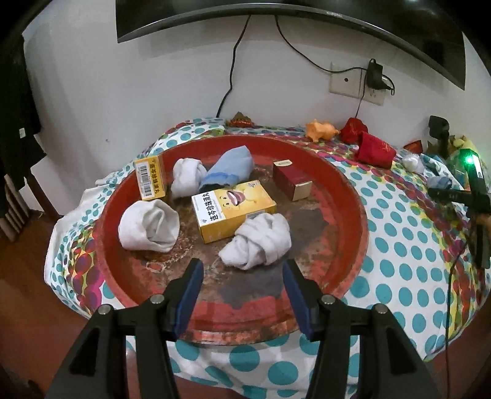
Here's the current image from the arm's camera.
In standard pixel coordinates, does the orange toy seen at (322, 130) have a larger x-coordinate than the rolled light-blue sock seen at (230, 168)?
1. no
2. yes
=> 2
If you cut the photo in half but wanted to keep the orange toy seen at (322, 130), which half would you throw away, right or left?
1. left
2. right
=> 1
